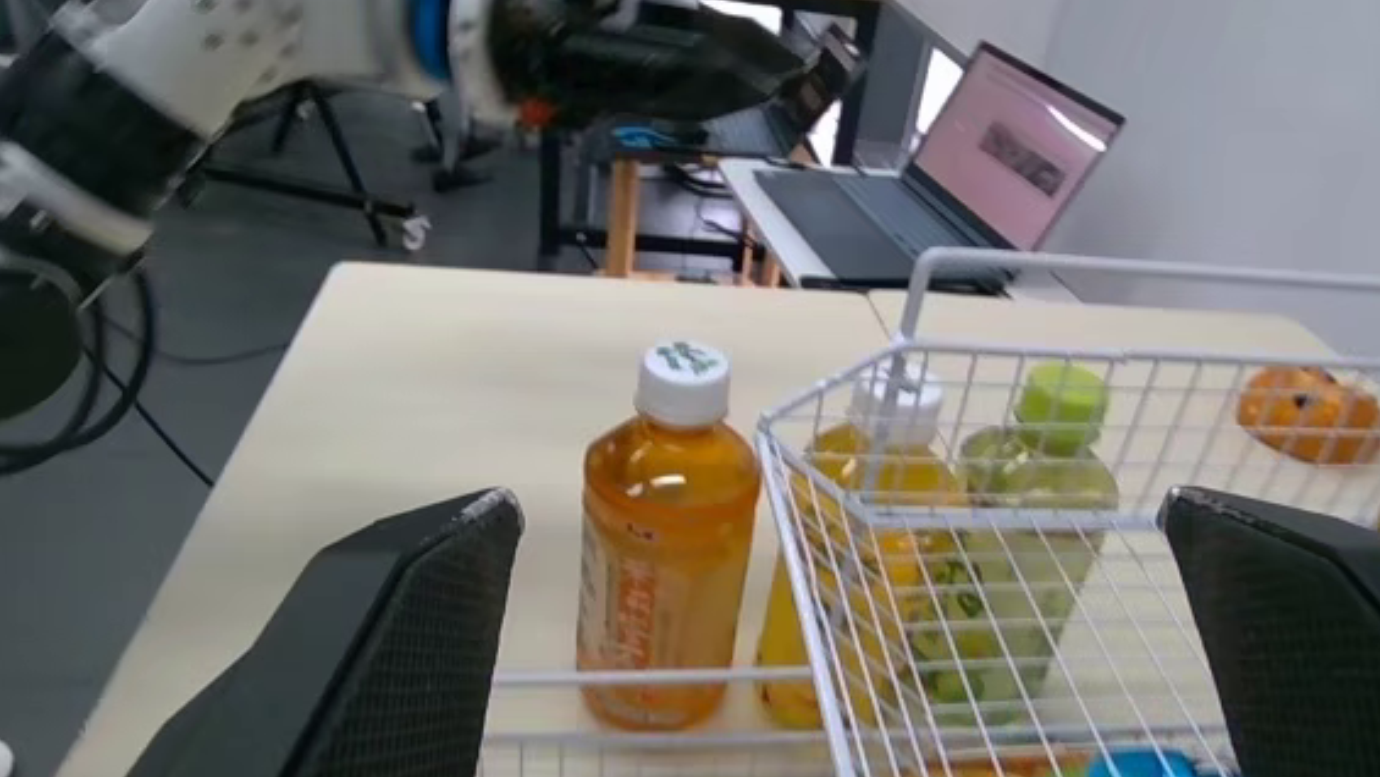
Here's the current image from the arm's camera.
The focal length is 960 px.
What width must the gripper clear to close on the white cap seen at (682,382)? Roughly is fine.
31 millimetres.
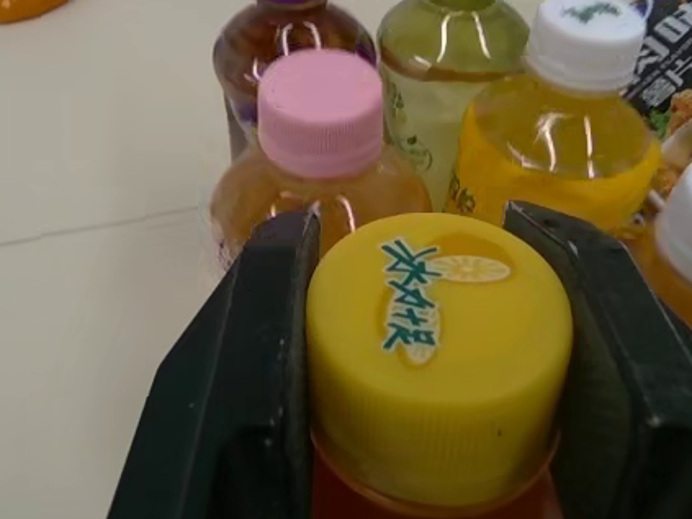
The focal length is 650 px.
What width must the gripper clear to close on the yellow cap seen at (440,323)? Roughly is fine.
28 millimetres.
